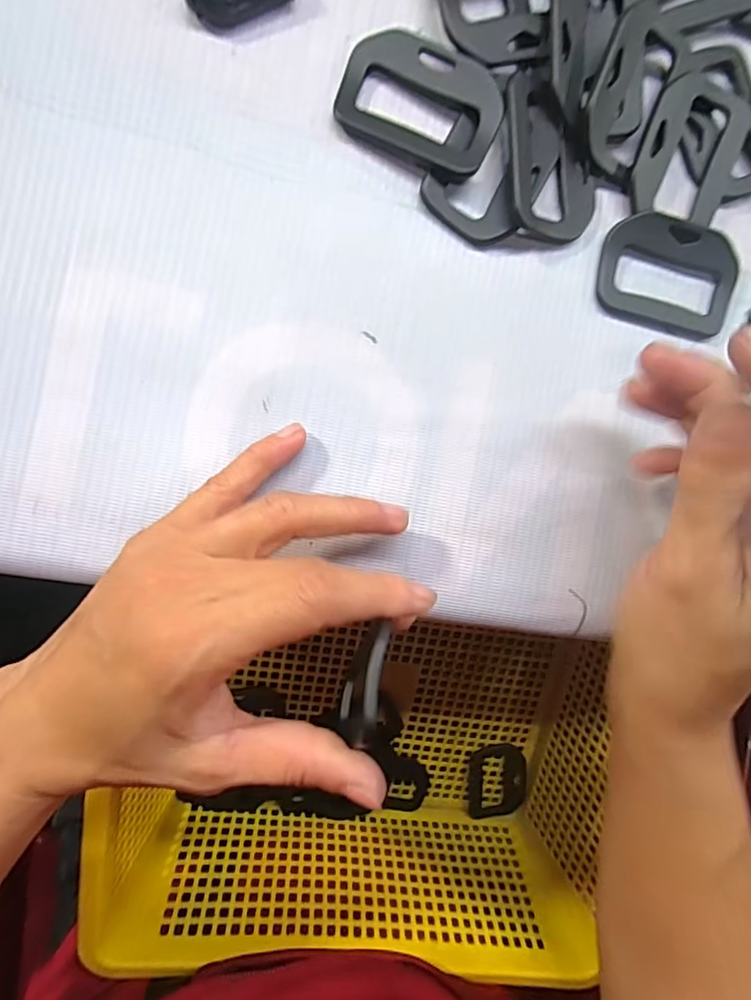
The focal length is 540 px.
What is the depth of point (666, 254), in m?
0.222
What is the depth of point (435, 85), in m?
0.199
